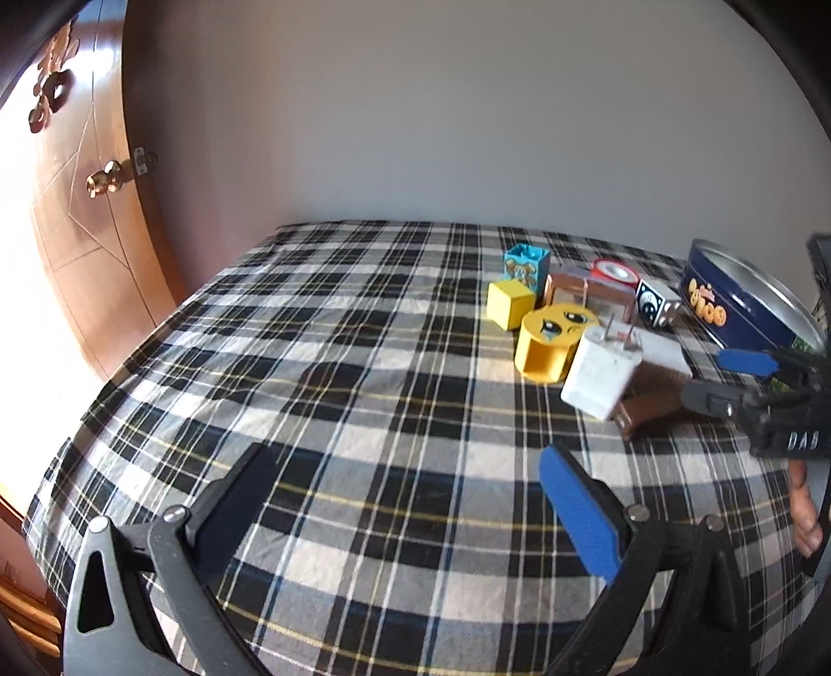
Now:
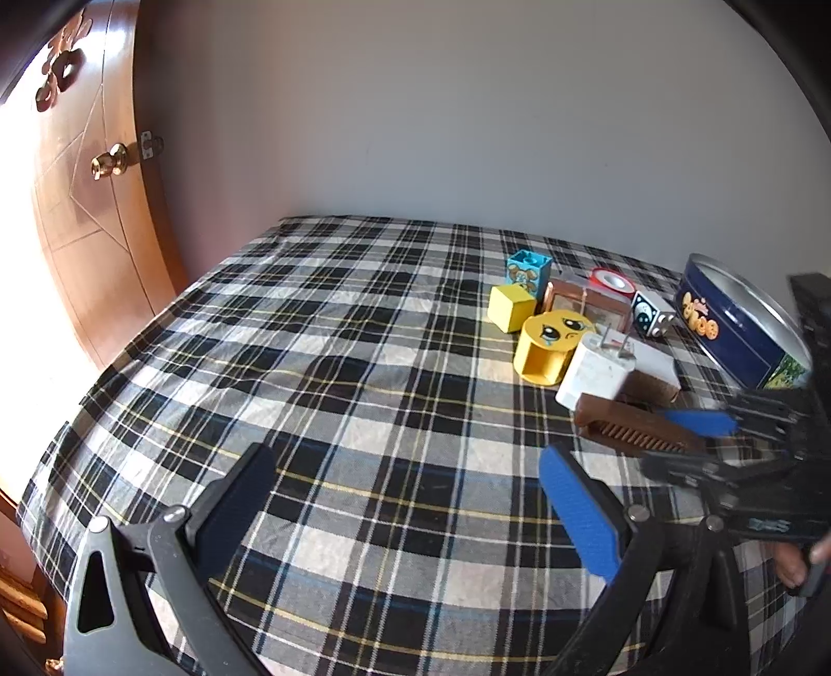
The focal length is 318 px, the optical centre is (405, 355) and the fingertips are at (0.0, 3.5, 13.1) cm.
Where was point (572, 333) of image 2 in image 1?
[574, 326]
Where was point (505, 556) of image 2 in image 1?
[507, 566]
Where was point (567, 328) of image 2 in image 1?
[569, 322]
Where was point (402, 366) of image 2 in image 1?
[397, 370]
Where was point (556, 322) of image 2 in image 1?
[557, 316]
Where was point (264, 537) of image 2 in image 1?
[256, 550]
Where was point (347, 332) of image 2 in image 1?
[342, 337]
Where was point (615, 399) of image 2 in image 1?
[623, 394]
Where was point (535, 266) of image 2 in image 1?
[533, 260]
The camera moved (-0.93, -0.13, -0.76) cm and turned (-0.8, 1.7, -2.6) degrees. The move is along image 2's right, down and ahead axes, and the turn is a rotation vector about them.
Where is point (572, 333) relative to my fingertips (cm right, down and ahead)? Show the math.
In image 1: (574, 326)
Lens distortion: too large to triangulate
Estimated depth ≈ 19.6 cm
Right of the camera ≈ 11.4 cm
Down from the camera ≈ -1.6 cm
Offset = (right, down, depth) − fingertips = (11.4, -1.6, 19.6) − (0.0, 3.5, 13.1) = (11.4, -5.1, 6.5) cm
Between the fingers? no
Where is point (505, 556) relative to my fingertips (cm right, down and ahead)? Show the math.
In image 1: (507, 566)
Lens distortion: noticeable, but triangulation still works here
Corrected for the turn = (507, 566) rotated by (0.8, -1.7, 2.6) degrees = (486, 562)
Parallax in x = 486 − 505 = -19 px
Pixels from centre = 486 − 405 = 81 px
Depth = (focal length × move right − pixels from centre × move ahead) / parallax = (318 × (-0.93) − 81 × (-0.76)) / (-19) = (-295.74 − (-61.56)) / (-19) = -234.18 / (-19) = 12.3 cm
Right of the camera ≈ 4.7 cm
Down from the camera ≈ 9.5 cm
Offset = (right, down, depth) − fingertips = (4.7, 9.5, 12.3) − (0.0, 3.5, 13.1) = (4.7, 6.0, -0.8) cm
Between the fingers? no
